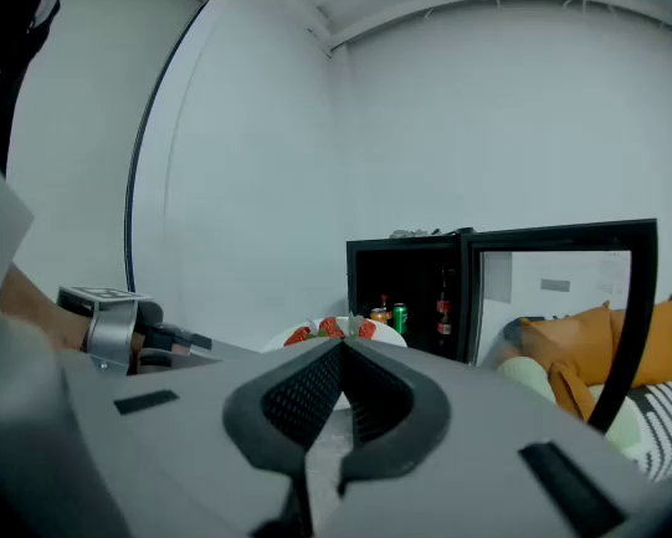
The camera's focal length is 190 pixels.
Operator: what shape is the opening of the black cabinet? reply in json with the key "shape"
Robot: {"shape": "rectangular"}
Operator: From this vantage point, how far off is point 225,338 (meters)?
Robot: approx. 0.594 m
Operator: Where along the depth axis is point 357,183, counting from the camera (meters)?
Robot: approx. 1.017 m
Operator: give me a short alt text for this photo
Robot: A gripper points toward a plate of strawberries, with an open black cabinet holding drinks behind it.
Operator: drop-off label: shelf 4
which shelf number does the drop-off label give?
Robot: The label says shelf 4.
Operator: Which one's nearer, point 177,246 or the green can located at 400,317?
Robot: point 177,246
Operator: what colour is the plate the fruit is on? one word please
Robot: white
